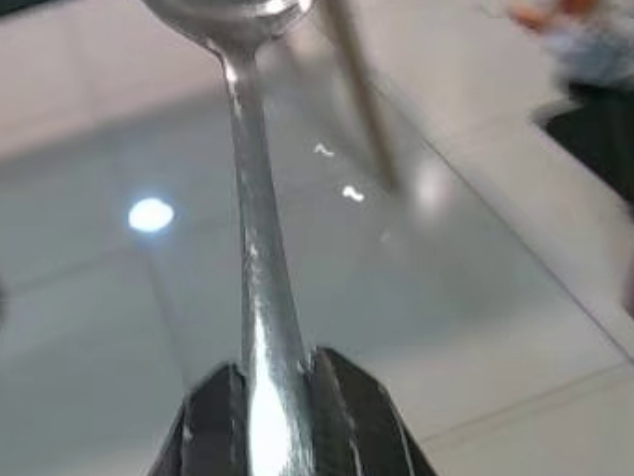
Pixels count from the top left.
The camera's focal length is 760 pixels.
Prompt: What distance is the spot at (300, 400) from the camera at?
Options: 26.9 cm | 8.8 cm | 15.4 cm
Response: 8.8 cm

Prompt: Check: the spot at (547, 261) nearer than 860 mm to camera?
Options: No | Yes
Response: No

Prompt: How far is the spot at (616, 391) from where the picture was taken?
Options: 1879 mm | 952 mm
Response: 952 mm

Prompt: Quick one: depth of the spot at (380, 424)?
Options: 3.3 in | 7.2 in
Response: 3.3 in

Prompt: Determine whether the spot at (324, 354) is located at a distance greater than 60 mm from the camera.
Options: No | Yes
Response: Yes

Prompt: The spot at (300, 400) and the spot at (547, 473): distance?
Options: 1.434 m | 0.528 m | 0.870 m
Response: 0.870 m

